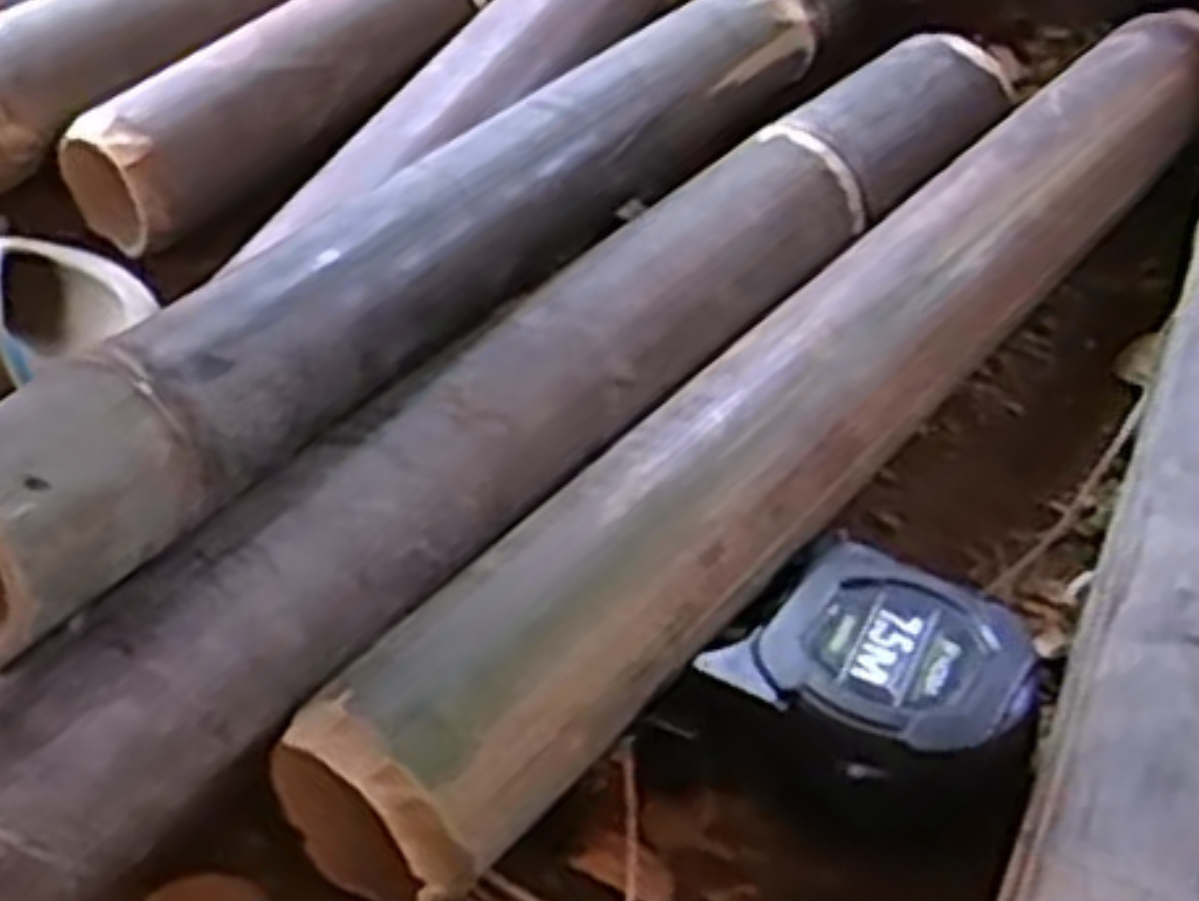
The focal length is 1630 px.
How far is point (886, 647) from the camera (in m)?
0.44
